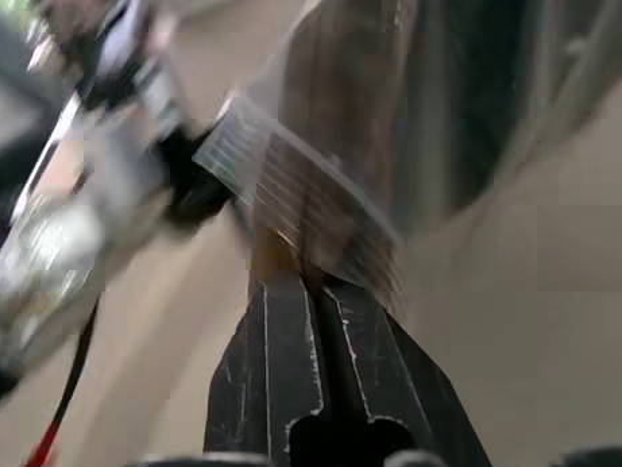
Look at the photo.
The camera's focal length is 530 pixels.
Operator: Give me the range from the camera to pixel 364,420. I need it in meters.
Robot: 0.063 m
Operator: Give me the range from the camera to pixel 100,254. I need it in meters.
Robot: 0.244 m
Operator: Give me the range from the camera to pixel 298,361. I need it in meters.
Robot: 0.067 m
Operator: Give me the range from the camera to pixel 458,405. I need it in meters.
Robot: 0.067 m
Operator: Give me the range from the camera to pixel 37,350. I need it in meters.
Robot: 0.258 m
